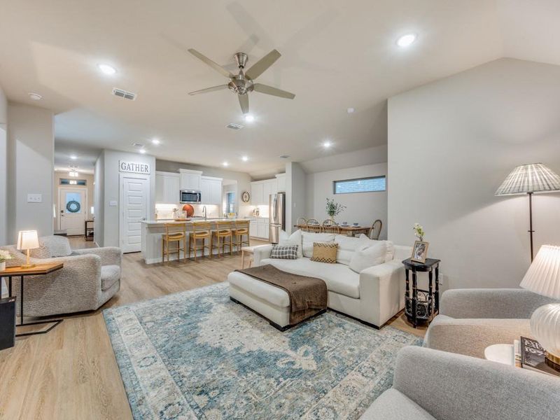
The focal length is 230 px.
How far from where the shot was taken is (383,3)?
182cm

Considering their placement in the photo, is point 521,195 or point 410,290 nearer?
point 521,195

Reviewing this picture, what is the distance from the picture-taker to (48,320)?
8.50 feet

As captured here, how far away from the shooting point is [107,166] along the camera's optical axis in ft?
20.6

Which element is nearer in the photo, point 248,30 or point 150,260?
point 248,30

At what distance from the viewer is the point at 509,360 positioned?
110 cm

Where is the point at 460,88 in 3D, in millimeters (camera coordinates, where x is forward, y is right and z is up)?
(2738, 2163, 1452)

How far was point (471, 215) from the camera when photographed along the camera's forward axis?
267 cm

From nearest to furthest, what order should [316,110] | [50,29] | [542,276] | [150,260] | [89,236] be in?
[542,276] < [50,29] < [316,110] < [150,260] < [89,236]

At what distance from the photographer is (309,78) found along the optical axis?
289cm

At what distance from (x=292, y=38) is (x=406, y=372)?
2.69 metres

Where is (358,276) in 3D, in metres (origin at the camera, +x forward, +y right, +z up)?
(2.81, 0.96, -0.82)

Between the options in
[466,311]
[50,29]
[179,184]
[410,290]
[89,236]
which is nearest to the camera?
[466,311]

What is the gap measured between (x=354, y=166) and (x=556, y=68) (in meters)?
5.00

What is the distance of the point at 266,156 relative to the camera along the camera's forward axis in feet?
23.4

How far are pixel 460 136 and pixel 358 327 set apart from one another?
2.53 meters

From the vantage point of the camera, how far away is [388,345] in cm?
214

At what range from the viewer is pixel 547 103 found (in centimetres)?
224

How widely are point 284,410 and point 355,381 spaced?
58 cm

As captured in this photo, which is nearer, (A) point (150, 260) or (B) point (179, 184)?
(A) point (150, 260)

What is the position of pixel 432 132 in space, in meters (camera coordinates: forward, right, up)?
(2.94, 1.97, 0.99)

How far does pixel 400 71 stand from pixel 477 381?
3.03 meters

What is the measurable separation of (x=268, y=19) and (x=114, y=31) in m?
1.45
